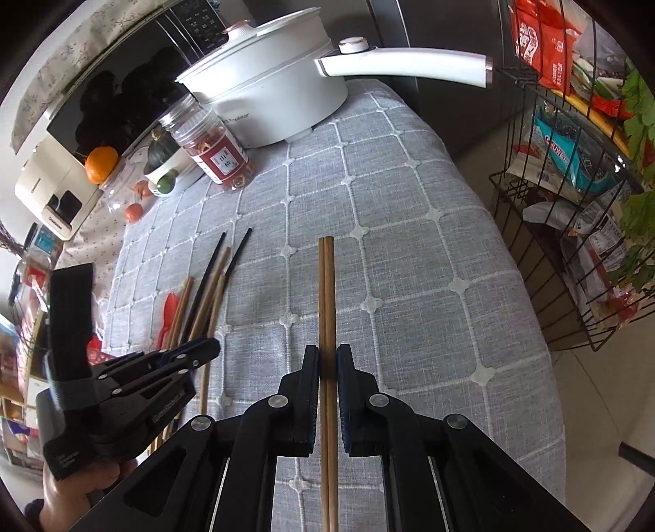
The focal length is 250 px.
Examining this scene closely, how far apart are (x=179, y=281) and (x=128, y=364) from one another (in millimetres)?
158

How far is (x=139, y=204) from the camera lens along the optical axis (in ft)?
1.33

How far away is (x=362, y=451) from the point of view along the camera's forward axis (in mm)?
65

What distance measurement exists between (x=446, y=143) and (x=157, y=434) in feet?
2.32

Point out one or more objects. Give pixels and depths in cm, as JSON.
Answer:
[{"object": "table", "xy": [409, 245], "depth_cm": 20.2}, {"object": "white pot", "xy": [266, 94], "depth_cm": 23.6}]

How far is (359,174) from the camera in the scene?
0.819ft

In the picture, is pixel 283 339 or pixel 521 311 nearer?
pixel 521 311

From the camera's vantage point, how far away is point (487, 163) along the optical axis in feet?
1.77

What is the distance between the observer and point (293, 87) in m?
0.24

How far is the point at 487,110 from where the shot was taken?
0.48 metres

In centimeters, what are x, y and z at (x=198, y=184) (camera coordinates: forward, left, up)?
(36.3, 22.3, 17.8)

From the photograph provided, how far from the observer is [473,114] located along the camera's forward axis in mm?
464

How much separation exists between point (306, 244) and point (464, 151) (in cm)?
61.6

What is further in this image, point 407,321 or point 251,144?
point 251,144

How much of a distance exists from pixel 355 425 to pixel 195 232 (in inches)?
12.98

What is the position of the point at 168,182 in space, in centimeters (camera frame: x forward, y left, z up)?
(29.6, 23.9, 15.7)

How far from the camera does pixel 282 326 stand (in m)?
0.21
